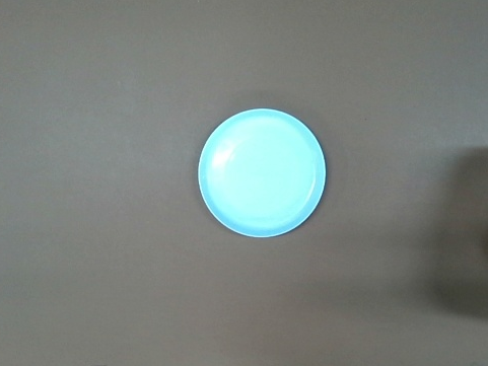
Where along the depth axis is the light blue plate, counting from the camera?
58.5 cm
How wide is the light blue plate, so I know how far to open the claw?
18.7 cm
